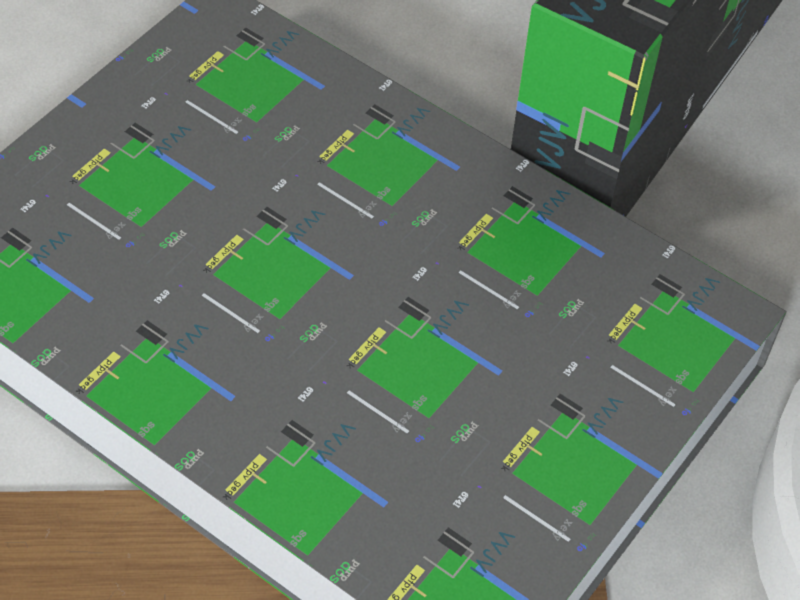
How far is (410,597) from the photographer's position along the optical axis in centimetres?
42.2

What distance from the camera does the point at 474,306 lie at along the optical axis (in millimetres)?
476

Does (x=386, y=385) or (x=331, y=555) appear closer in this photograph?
(x=331, y=555)

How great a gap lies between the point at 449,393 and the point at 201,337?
7.3 cm

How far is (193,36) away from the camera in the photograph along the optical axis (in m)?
0.53

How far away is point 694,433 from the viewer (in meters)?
0.47

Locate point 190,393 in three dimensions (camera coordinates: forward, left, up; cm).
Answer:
(45.5, 5.8, -2.6)

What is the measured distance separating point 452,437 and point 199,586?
0.08 m

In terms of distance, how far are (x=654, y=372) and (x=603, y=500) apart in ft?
0.15

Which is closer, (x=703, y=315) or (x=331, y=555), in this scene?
(x=331, y=555)

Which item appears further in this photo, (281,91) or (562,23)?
(281,91)

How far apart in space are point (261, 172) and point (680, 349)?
0.453 feet

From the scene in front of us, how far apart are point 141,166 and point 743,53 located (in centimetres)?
22.2

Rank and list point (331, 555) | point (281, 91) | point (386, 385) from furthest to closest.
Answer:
point (281, 91) > point (386, 385) > point (331, 555)

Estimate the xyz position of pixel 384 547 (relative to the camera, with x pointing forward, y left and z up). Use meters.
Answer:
(0.430, 0.004, -0.065)

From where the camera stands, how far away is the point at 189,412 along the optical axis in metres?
0.45

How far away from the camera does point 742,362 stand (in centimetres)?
46.9

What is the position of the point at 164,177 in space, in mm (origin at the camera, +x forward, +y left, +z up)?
(499, 72, 37)

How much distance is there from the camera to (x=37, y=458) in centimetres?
47.7

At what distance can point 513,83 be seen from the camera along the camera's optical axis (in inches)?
22.50

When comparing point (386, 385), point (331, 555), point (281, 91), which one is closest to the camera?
point (331, 555)

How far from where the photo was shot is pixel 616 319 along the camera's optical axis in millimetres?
476

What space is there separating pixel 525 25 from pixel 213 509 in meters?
0.23
